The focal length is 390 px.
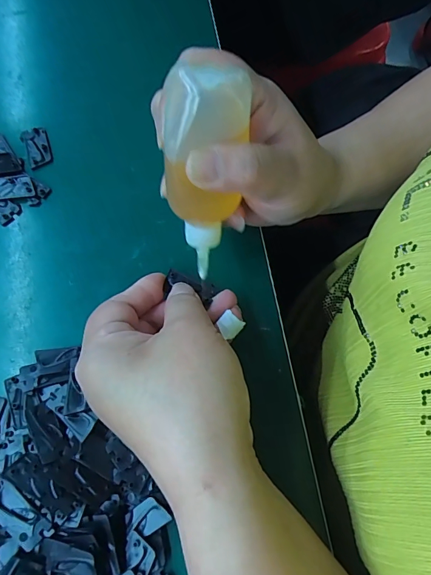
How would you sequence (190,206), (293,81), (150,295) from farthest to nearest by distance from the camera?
(293,81), (150,295), (190,206)

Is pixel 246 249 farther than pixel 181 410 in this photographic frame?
Yes

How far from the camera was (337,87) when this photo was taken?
0.597 meters

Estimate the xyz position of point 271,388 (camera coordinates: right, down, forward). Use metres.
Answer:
(0.035, 0.063, 0.247)

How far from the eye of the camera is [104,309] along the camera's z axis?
0.697 feet

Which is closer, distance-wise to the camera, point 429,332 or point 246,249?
point 429,332

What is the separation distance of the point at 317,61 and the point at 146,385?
70.8 cm

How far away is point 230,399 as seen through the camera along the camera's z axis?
6.76 inches

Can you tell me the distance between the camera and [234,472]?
159 mm

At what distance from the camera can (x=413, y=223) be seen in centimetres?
19.0

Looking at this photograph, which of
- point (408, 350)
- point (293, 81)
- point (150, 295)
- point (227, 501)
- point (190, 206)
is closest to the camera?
point (227, 501)

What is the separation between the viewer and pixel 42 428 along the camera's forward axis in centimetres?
22.4

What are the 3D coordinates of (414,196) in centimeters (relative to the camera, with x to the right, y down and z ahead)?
(10.0, -4.6, 19.7)

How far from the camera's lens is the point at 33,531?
8.05 inches

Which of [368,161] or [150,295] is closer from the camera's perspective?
[150,295]

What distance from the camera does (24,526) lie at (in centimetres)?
20.5

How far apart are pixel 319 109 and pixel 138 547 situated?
0.576m

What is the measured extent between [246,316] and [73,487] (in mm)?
139

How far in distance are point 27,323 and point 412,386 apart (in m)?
0.224

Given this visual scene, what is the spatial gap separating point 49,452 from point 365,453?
16.6 cm

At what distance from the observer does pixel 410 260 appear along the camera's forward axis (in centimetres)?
18.0

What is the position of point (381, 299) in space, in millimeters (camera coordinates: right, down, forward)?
(81, 6, 192)

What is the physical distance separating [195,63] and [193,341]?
13.0 cm
